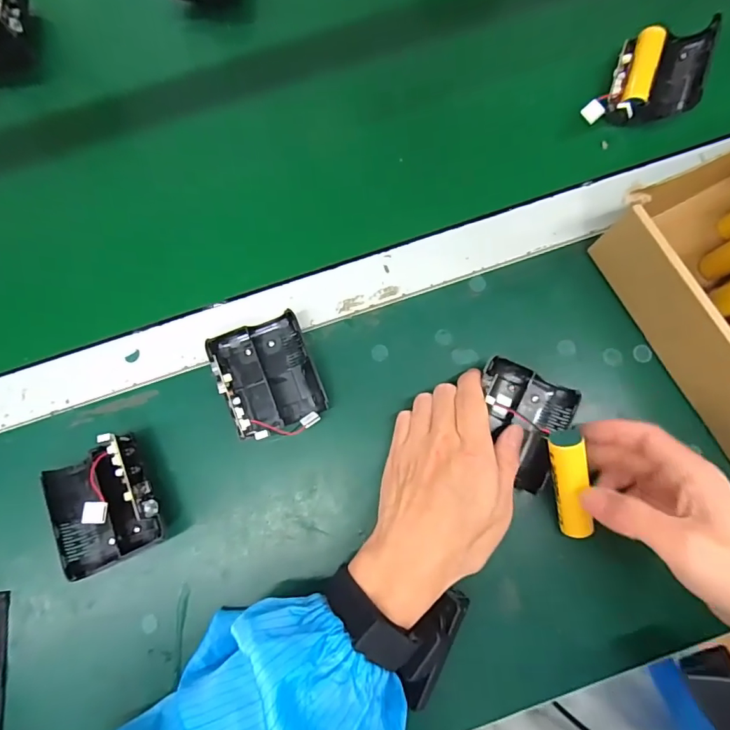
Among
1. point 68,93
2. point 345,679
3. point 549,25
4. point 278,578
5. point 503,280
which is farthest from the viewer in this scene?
point 549,25

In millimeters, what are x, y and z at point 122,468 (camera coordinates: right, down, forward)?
(-162, 69, 312)

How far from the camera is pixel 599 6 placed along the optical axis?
33.19 inches

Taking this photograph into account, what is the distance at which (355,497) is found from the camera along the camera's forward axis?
13.51 inches

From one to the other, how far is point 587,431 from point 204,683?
11.44 inches

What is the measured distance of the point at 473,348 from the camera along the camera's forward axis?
0.363 m

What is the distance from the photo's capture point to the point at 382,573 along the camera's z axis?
27.9cm

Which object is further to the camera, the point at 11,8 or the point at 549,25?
the point at 549,25

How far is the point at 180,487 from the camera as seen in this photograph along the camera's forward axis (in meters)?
0.347

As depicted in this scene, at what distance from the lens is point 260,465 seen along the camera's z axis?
0.350m

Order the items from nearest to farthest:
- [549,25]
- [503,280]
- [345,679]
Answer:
[345,679] < [503,280] < [549,25]

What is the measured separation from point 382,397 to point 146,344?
18.8 centimetres

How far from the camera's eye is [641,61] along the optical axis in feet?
1.266

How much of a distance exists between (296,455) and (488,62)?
976 mm

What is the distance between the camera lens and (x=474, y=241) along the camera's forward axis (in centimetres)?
37.4

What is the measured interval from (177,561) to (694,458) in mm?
342

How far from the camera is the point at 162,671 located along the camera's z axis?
320 mm

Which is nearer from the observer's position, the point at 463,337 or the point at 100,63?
the point at 463,337

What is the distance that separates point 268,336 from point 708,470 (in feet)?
0.960

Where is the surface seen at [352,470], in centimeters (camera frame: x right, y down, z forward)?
(-0.9, 7.9, 34.7)

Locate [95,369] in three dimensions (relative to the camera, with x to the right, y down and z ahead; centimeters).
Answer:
(-20.6, 0.4, 35.7)

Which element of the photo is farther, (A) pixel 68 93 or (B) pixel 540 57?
(B) pixel 540 57

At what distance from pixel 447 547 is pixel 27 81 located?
0.535 metres
